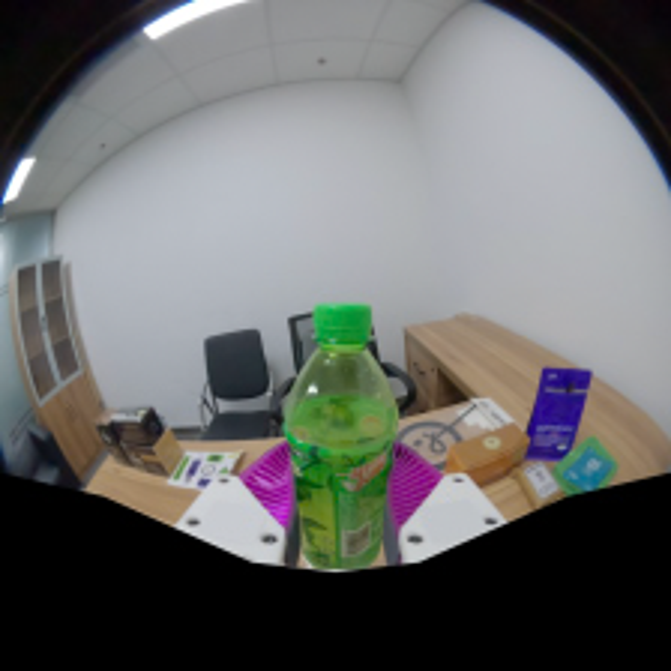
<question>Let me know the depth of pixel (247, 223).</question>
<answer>1.44 meters.</answer>
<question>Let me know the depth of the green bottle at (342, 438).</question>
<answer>0.09 meters.</answer>
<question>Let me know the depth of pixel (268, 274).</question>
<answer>1.53 meters.</answer>
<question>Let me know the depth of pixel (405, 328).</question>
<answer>1.30 meters.</answer>
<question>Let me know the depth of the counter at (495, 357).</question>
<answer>0.81 meters.</answer>
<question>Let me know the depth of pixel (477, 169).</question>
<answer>0.95 meters.</answer>
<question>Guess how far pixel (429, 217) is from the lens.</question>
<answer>1.53 meters.</answer>
